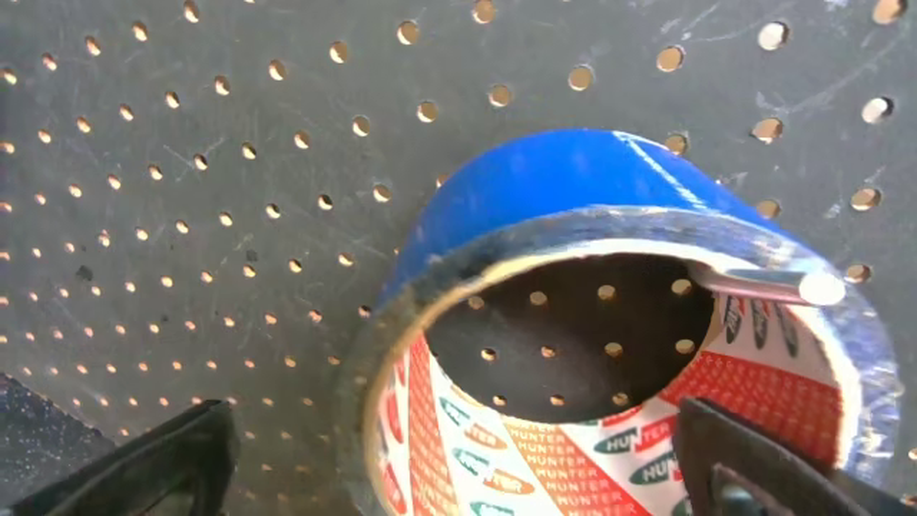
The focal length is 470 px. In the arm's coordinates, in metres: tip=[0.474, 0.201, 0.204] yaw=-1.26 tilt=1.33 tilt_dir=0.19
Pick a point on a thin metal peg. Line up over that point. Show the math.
Thin metal peg: pixel (767, 284)
Where the gripper would land: (456, 406)
Error right in the picture ≈ 0.024 m
Error up in the picture ≈ 0.000 m
Picture right, in the arm's axes = (cos(yaw), sin(yaw)) = (cos(-1.26), sin(-1.26)) = (0.306, -0.952)
Picture up, in the arm's axes = (-sin(yaw), cos(yaw)) = (0.952, 0.306)
Move = error right * picture right + error up * picture up = 0.024 * (0.306, -0.952) + 0.000 * (0.952, 0.306) = (0.007, -0.023) m
New position = tip + move = (0.474, 0.201) + (0.007, -0.023) = (0.481, 0.178) m
Distance to move = sqrt(0.007^2 + (-0.023)^2) = 0.024 m
Lined up before the move (within 0.02 m)? 0.024 >= 0.02, so no
